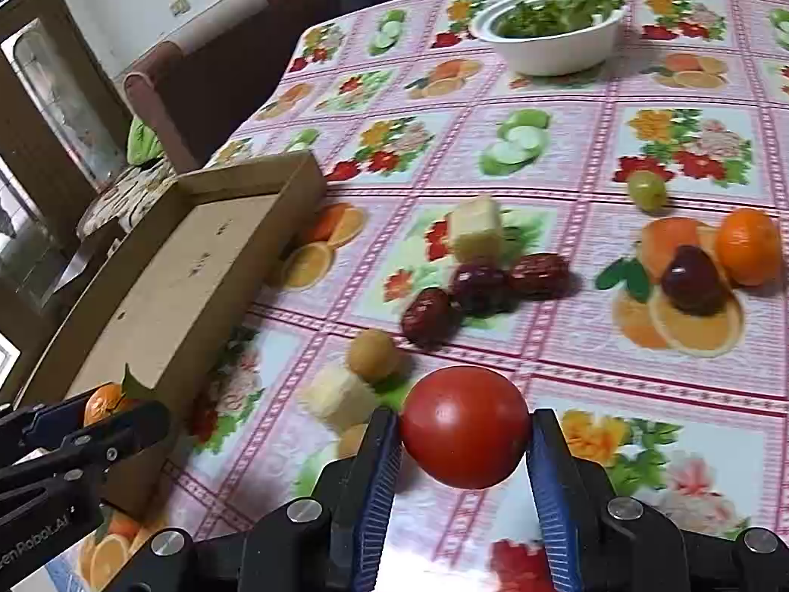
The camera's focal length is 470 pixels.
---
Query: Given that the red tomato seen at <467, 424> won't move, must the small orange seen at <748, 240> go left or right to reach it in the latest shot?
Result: left
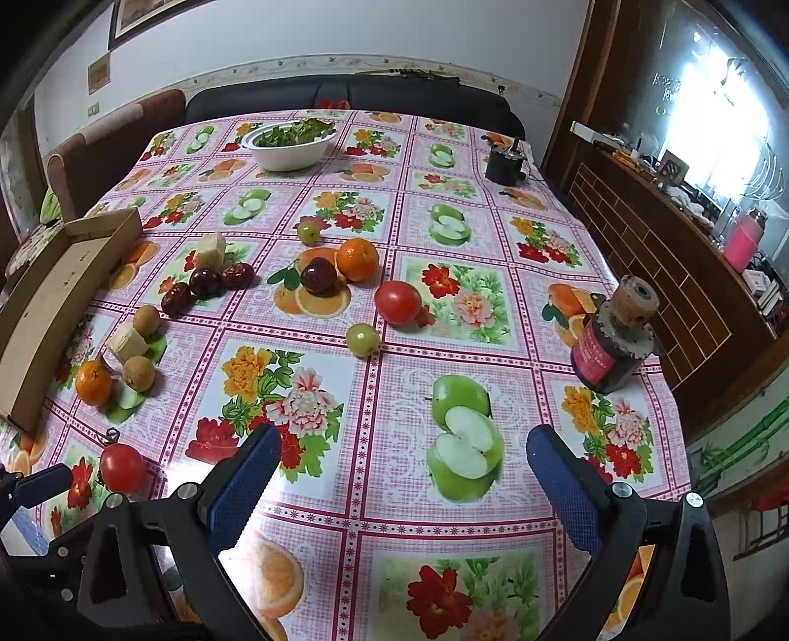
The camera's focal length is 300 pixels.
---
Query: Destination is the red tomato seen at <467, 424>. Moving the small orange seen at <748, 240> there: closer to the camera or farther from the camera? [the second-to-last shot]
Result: closer
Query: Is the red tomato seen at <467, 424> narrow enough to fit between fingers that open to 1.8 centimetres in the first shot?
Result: no
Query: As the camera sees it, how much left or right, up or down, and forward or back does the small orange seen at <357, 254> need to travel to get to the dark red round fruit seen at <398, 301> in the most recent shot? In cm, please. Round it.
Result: 3 centimetres right, then 4 centimetres down, then 2 centimetres back
